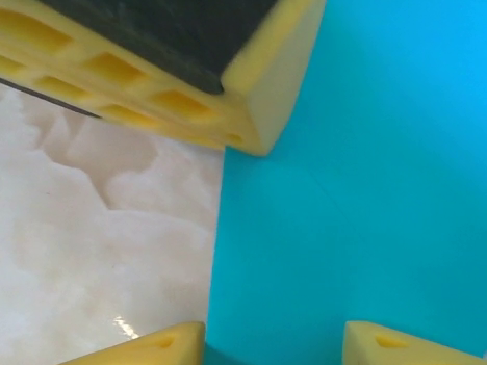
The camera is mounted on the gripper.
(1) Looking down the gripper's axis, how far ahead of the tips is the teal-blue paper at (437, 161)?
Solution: About 5.5 cm.
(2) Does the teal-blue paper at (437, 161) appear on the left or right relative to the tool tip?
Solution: Right, judging by the image.
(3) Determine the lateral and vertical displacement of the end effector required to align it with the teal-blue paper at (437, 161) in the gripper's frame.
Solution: It's 5.3 cm to the right and 2.2 cm up in the gripper's frame.
